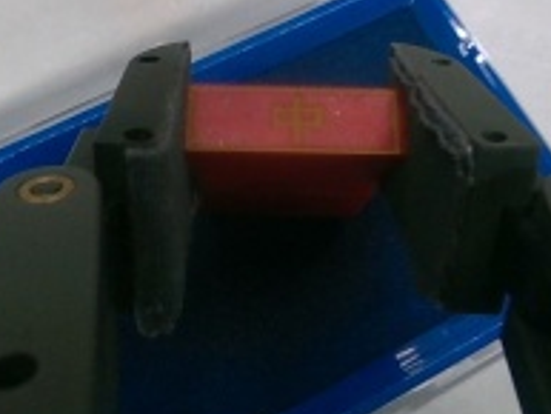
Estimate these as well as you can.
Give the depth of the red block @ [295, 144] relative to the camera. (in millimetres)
Approx. 98 millimetres.
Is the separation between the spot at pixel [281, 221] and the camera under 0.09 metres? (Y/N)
N.
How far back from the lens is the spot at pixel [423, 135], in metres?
Approx. 0.093 metres.
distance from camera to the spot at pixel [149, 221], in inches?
Approx. 3.2 inches.
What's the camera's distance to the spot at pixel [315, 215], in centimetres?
Approx. 13.1 centimetres.
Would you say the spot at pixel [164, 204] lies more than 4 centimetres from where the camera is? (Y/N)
Y.
